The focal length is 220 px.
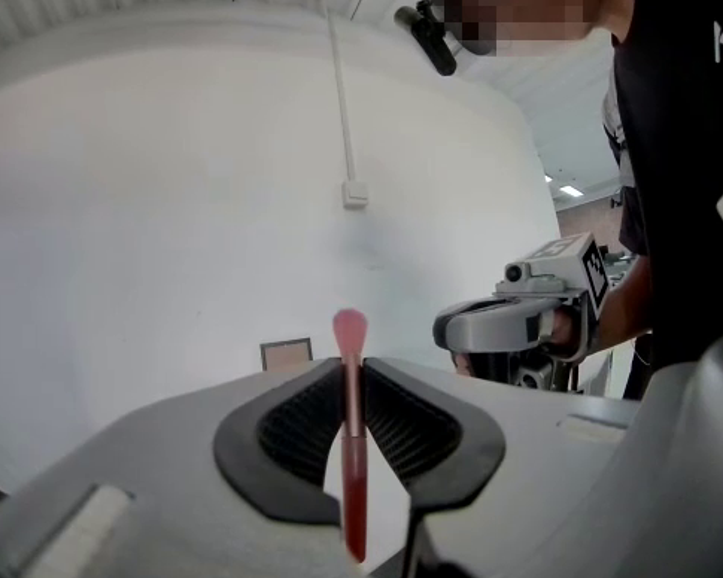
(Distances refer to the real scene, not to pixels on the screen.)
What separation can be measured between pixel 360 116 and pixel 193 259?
0.89 meters

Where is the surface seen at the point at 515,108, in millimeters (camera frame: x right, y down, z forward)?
(1616, -1765, 1583)

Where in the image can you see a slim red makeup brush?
(352, 444)

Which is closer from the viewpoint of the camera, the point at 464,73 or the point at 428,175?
the point at 428,175

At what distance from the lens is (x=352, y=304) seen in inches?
30.94

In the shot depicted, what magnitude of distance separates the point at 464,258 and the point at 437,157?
1.767 feet

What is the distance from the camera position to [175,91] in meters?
0.49

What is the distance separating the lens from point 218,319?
0.61 metres

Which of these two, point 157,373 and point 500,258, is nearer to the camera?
point 157,373

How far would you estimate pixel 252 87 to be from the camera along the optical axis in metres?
0.62

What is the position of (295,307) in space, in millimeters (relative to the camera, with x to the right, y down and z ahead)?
(-208, 63, 705)

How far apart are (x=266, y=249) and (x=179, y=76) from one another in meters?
0.84

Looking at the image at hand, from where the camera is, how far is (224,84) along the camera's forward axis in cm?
56.8

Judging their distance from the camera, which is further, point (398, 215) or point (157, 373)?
point (398, 215)

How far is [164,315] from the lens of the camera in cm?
53.9

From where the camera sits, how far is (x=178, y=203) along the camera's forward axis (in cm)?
54.3

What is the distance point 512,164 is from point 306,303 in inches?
68.78

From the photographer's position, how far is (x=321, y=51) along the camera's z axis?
739 millimetres
